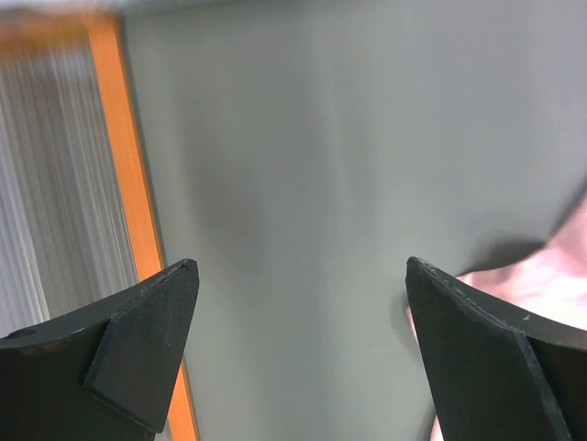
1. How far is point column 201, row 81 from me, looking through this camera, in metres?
0.290 metres
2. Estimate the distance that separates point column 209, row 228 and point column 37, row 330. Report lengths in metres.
0.226 metres
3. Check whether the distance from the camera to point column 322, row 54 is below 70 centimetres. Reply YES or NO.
YES
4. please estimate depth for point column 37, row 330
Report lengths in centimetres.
7.6 centimetres
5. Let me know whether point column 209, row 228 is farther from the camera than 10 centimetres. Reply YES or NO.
YES
